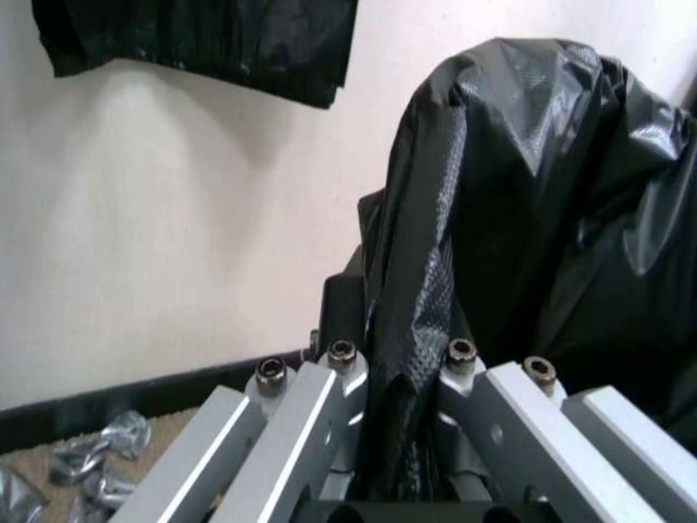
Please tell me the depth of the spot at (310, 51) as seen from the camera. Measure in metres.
0.342m.
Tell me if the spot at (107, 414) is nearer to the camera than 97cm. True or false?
True.
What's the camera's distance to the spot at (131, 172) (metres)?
0.387m.
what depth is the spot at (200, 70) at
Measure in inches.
14.2in.
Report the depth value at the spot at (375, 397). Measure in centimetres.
9.9cm.
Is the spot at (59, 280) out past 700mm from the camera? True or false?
False.
